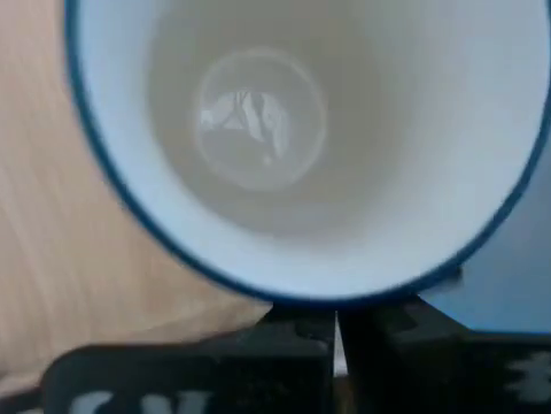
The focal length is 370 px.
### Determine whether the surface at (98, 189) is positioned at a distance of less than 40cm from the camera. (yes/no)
Yes.

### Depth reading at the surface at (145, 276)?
Approx. 16.7cm.

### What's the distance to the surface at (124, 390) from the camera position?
Approx. 3.7cm.

